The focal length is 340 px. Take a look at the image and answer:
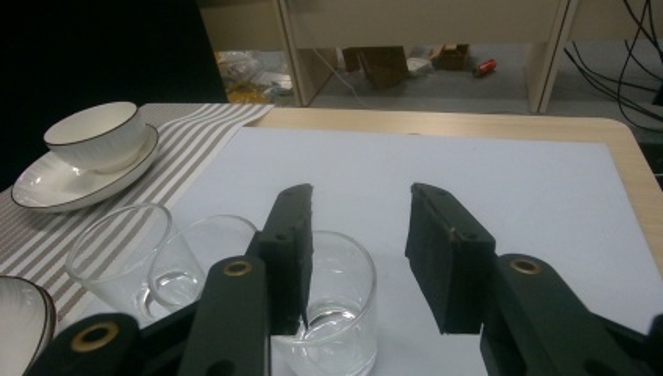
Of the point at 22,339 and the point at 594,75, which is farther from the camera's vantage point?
the point at 594,75

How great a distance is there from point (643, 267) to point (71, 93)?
1.180 meters

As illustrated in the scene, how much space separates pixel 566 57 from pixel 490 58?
39.6cm

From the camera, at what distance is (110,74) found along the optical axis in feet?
3.339

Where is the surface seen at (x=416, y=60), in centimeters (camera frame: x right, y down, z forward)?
(52.3, -78.7, 208.2)

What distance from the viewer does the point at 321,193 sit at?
37.2cm

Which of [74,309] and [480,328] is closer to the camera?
[480,328]

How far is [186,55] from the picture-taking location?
132.4cm

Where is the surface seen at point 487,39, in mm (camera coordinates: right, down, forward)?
(667, -637, 1449)

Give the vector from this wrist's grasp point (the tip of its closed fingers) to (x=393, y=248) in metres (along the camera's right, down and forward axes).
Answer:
(0.046, 0.046, 0.190)

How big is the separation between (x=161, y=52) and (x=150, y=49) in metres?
0.048

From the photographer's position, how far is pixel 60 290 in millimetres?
325

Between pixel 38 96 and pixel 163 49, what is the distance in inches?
19.19

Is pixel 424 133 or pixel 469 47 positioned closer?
pixel 424 133

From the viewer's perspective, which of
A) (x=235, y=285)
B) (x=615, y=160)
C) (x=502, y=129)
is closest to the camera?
(x=235, y=285)

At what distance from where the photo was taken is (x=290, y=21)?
1.650 m

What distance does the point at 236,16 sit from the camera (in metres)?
1.707

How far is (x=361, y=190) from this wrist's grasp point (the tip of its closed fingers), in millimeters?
255

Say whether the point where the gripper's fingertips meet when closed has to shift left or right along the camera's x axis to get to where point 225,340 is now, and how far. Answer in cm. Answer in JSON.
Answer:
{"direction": "left", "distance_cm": 2.5}

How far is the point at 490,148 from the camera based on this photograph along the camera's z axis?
1.265 feet

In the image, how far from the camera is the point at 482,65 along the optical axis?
1.929 metres

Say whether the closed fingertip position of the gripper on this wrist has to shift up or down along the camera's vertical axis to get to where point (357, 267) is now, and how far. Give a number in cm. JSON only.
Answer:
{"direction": "down", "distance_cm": 4.2}

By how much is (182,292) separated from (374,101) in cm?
177.7

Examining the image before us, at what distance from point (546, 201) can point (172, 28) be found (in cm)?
135.5

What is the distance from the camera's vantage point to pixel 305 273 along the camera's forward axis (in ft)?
0.273

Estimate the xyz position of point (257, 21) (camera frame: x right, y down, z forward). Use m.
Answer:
(-0.372, -0.837, 1.693)

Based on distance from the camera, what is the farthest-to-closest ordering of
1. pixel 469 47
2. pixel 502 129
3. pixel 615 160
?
pixel 469 47 > pixel 502 129 > pixel 615 160
